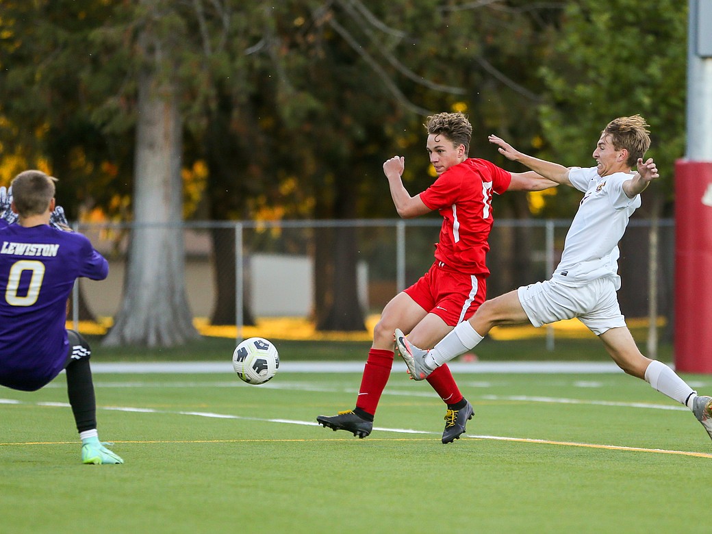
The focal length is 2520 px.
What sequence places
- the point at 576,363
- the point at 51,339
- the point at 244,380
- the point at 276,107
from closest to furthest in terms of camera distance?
the point at 51,339 → the point at 244,380 → the point at 576,363 → the point at 276,107

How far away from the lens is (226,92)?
4832 centimetres

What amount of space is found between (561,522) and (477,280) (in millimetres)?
6524

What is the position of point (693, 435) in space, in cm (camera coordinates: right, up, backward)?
(261, -130, -1946)

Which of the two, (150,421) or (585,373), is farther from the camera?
(585,373)

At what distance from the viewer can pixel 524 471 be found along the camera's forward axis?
14.8 m

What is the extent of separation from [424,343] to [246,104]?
37594mm

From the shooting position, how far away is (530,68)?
2182 inches

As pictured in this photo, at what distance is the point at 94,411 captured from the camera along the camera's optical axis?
1485 centimetres

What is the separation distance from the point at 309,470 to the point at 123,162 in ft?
147

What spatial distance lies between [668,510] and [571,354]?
121 feet

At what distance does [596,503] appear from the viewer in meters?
12.4

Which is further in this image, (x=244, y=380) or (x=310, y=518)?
(x=244, y=380)

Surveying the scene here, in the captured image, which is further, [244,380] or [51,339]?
[244,380]

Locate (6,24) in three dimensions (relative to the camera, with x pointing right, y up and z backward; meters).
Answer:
(-6.75, 4.69, -48.69)

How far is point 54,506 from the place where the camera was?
11976 mm

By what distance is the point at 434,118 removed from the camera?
1779cm

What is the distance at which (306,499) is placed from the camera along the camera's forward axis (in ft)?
41.1

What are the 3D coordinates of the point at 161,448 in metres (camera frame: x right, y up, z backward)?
(-1.31, -1.22, -17.02)

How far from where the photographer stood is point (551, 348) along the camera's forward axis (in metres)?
50.3

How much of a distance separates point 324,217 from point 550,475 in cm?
5684

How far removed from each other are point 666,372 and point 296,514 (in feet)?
20.2

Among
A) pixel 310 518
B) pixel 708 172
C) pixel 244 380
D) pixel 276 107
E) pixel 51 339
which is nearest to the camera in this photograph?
pixel 310 518
